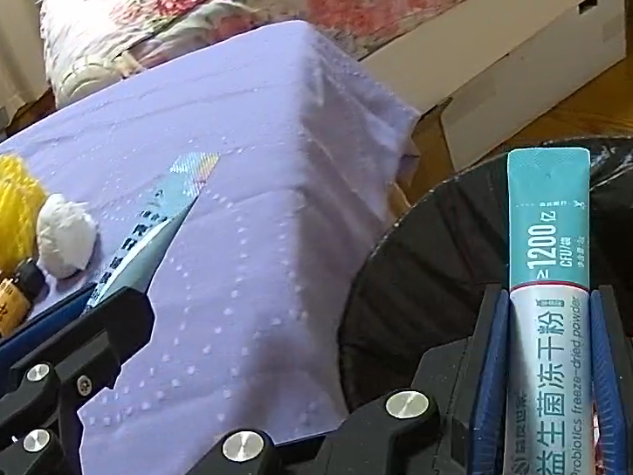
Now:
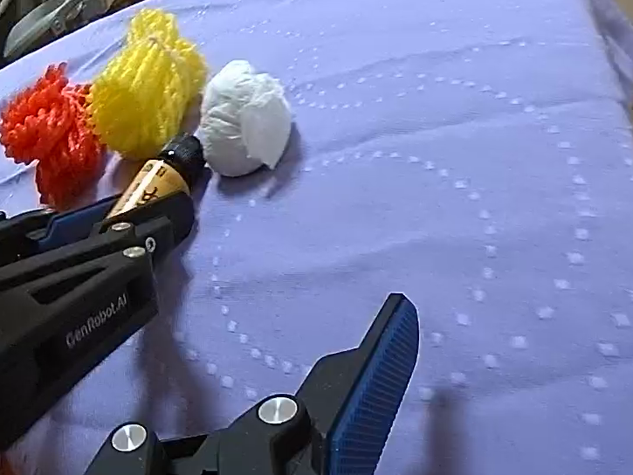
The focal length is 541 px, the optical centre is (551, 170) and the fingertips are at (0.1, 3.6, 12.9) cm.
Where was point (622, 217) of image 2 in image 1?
[262, 279]
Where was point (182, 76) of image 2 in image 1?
[31, 206]
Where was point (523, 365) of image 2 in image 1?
[191, 384]
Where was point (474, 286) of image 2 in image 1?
[174, 336]
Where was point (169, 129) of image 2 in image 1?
[25, 247]
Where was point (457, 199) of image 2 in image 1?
[176, 278]
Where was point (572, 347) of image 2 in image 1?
[217, 372]
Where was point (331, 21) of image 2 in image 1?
[132, 146]
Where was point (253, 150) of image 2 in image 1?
[67, 259]
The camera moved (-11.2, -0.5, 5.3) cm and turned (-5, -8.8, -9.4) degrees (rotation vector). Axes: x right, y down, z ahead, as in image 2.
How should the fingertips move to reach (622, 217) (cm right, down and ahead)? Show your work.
Same point in image 1: (262, 279)
Lens distortion: too large to triangulate
Depth ~ 16.0 cm
Right of the camera = (x - centre x) * depth / focal length = (622 - 551) * 16.0 / 541 = 2.1 cm
Down from the camera = (y - centre y) * depth / focal length = (217 - 170) * 16.0 / 541 = 1.4 cm
Offset = (right, down, depth) - fingertips = (2.1, 1.4, 16.0) - (0.1, 3.6, 12.9) = (2.0, -2.2, 3.1) cm
Would the fingertips close on that exact spot? no
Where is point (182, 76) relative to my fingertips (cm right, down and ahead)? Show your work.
Same point in image 1: (31, 206)
Lens distortion: too large to triangulate
Depth ~ 20.9 cm
Right of the camera ~ -17.4 cm
Down from the camera ~ -4.5 cm
Offset = (right, down, depth) - fingertips = (-17.4, -4.5, 20.9) - (0.1, 3.6, 12.9) = (-17.5, -8.1, 8.0) cm
Would the fingertips close on that exact spot? no
